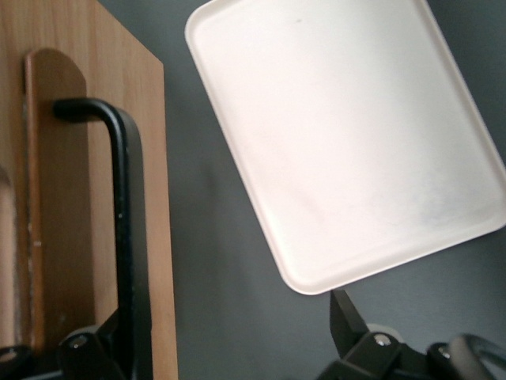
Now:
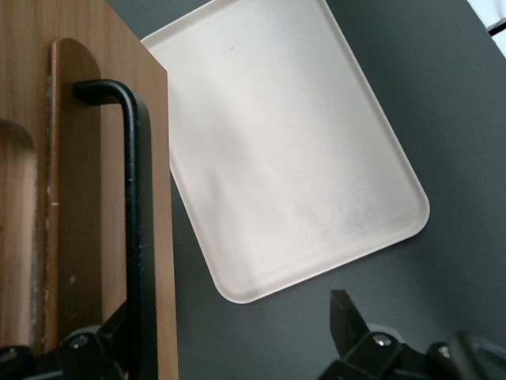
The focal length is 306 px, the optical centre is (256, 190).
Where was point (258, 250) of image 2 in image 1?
[327, 241]
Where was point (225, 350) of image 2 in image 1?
[291, 340]
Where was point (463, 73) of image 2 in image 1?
out of view
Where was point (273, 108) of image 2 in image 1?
[345, 90]
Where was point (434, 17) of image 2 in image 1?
out of view
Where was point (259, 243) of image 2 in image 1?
[328, 233]
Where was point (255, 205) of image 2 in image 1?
[325, 194]
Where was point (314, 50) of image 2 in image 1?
[392, 24]
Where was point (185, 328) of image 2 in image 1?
[249, 317]
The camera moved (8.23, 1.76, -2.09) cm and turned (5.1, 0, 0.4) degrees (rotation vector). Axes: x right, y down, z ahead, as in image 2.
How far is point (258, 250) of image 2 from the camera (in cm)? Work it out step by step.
Same point in image 1: (327, 241)
Lens distortion: small
Corrected for the turn = (327, 241) rotated by (-5.1, 0, -0.4) degrees = (329, 269)
Disparity in x = 329 - 258 = 71 px
Pixels from centre = 329 - 256 = 73 px
Depth = (focal length * move right - pixels from centre * move ahead) / disparity = (306 * 8.23 - 73 * (-2.09)) / 71 = (2518.38 - (-152.57)) / 71 = 2670.95 / 71 = 37.6 cm
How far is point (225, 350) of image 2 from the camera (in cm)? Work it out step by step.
Same point in image 1: (291, 340)
Lens distortion: small
Corrected for the turn = (291, 340) rotated by (-5.1, 0, -0.4) degrees = (294, 375)
Disparity in x = 294 - 225 = 69 px
Pixels from centre = 294 - 256 = 38 px
Depth = (focal length * move right - pixels from centre * move ahead) / disparity = (306 * 8.23 - 38 * (-2.09)) / 69 = (2518.38 - (-79.42)) / 69 = 2597.8 / 69 = 37.6 cm
